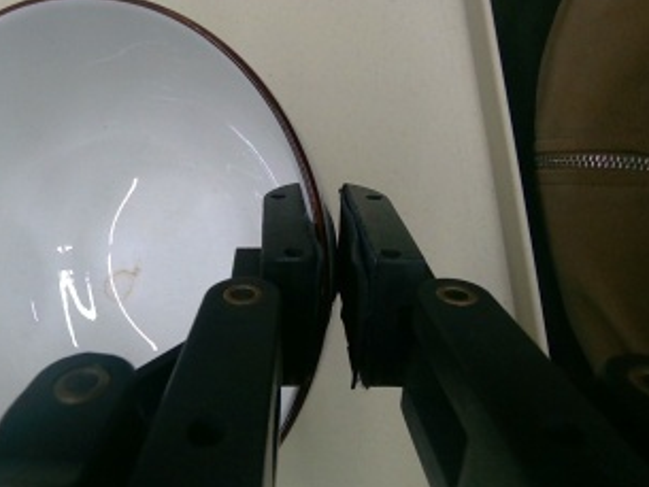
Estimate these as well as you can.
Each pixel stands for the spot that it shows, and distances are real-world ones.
Q: Could you work out the distance between the point at column 337, row 115 and the point at column 518, row 266? No need to be exact. Tell me briefly.
A: roughly 10cm
Q: Find the distance between the point at column 435, row 39 and the camera. No need to be exact. Tell me briefly.
A: It's about 20cm away.
Q: What is the depth value of the point at column 556, row 220? No need to be exact. Tell me briefly.
A: Estimated at 21cm.
Q: More than 10cm between the camera and the point at column 518, row 266? Write 1 for yes and 0 for no.
A: 1
Q: distance from camera to the point at column 337, row 115? No need to be exact. Tell me briefly.
A: The depth is 20cm.
Q: What is the distance between the camera and the point at column 462, row 247? No need to be exact. Tell me briefly.
A: Close to 20cm.
